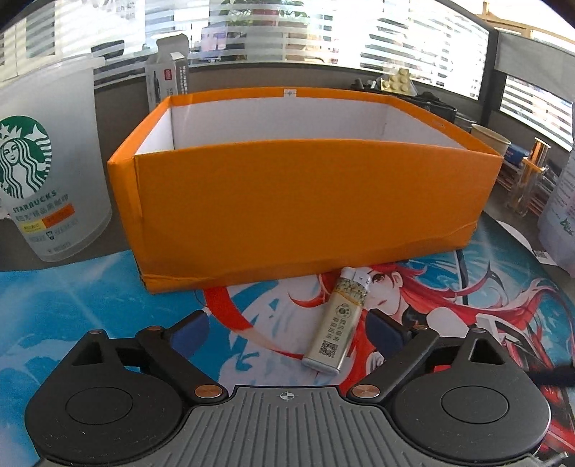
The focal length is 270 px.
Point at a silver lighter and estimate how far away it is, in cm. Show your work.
Position in the image: (340, 320)
Opposite edges: (325, 311), (357, 325)
Size in pixels = √((357 − 325)² + (325 − 311)²) = 35 px
Physical size ≈ 2.2 cm
Distance from the camera = focal length × physical size ÷ size in pixels = 270 × 2.2 ÷ 35 = 17.0 cm
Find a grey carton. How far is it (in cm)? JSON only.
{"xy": [169, 79], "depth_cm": 27.0}
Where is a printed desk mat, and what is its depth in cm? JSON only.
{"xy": [90, 298], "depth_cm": 16.5}
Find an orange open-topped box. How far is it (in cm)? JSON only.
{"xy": [309, 201], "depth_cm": 14.9}
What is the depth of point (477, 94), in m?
0.451
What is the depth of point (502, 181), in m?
0.368
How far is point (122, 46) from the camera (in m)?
0.258
